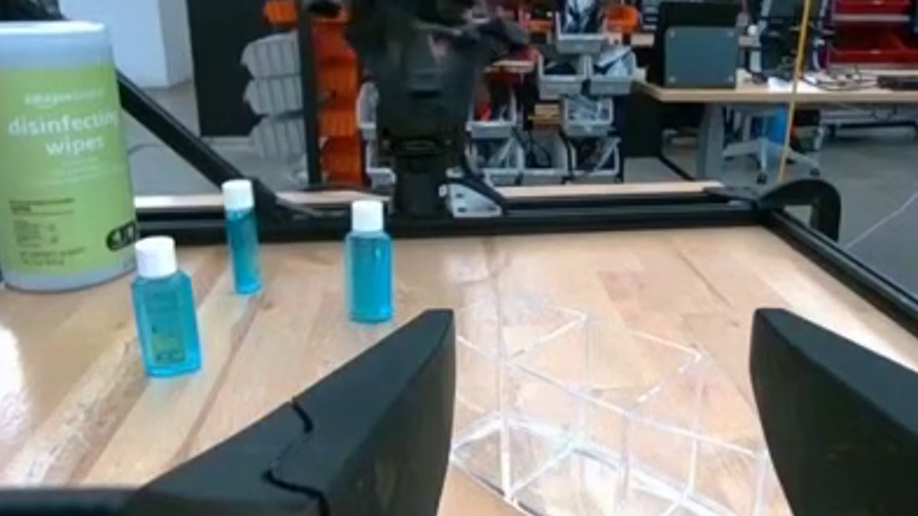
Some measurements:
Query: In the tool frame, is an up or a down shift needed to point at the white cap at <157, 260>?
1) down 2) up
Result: 1
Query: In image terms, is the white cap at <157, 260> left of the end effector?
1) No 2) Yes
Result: 2
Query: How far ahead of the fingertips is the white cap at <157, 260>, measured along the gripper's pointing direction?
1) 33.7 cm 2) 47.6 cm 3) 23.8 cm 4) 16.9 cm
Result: 1
